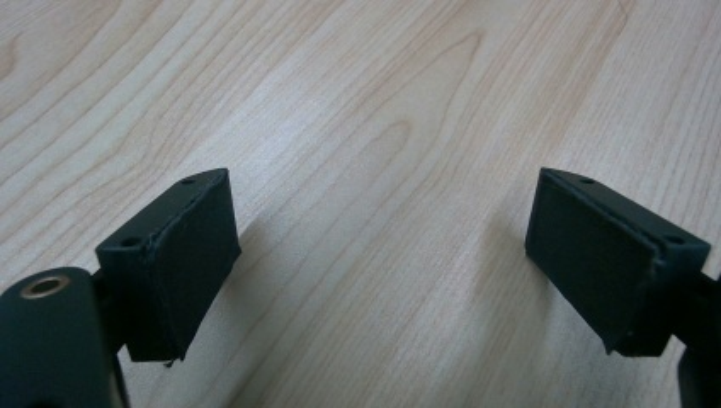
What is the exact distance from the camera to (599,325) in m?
0.067

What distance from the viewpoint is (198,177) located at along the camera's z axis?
0.259ft

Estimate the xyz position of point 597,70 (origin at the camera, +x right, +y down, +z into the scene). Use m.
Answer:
(0.084, -0.047, 0.128)

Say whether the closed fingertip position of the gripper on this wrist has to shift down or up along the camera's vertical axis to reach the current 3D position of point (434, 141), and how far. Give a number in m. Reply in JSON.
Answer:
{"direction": "up", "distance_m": 0.026}

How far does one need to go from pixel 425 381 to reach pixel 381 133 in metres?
0.072

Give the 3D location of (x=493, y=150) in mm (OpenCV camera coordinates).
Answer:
(42, -17, 115)

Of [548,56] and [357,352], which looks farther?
[548,56]

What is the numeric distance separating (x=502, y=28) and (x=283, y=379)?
0.137m

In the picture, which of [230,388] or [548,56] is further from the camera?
[548,56]

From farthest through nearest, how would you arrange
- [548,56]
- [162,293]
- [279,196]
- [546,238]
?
[548,56] > [279,196] > [546,238] > [162,293]

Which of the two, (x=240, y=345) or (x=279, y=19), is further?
(x=279, y=19)

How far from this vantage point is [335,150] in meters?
0.114

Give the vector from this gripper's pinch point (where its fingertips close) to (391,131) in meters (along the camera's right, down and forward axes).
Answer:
(0.000, -0.029, 0.005)

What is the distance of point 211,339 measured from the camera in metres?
0.092

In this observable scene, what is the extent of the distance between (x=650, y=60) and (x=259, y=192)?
0.144m

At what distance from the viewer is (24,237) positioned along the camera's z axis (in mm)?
101

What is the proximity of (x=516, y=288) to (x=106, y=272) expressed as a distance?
92 millimetres

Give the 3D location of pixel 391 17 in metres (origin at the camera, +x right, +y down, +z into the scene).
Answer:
(0.012, -0.069, 0.136)

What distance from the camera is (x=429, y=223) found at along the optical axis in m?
0.105

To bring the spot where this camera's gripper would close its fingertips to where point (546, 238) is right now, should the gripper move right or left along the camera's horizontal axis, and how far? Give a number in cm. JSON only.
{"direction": "right", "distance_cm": 3.2}

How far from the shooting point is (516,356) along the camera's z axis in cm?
9.2

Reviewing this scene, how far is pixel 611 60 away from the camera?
0.427 ft

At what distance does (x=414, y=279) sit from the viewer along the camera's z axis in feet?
0.325

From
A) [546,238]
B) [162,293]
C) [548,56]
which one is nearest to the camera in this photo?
[162,293]

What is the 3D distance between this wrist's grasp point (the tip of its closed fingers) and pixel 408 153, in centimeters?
2.2
